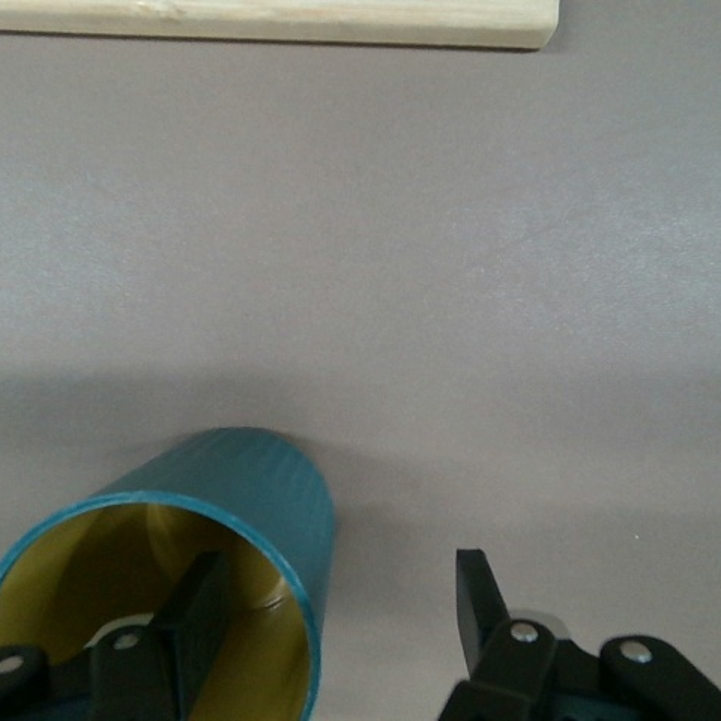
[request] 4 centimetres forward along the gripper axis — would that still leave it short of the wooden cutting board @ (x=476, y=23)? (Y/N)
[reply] Y
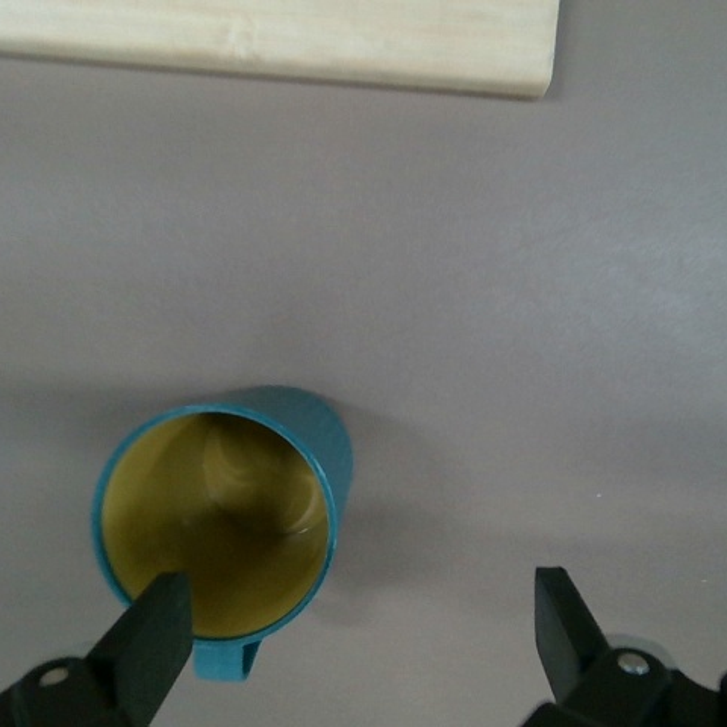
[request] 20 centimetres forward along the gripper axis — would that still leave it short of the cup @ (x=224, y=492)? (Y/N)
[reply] N
